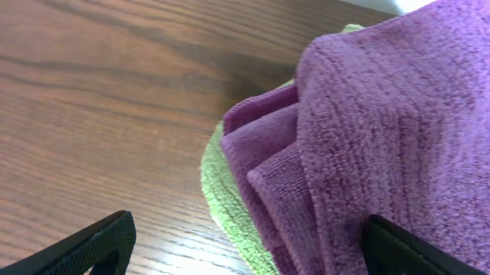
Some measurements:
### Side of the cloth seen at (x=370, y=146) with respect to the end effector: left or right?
Right

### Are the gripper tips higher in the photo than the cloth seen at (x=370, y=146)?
No

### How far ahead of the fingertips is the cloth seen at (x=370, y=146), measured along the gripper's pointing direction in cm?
Approx. 1.3 centimetres

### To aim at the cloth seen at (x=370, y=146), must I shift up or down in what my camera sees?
Up

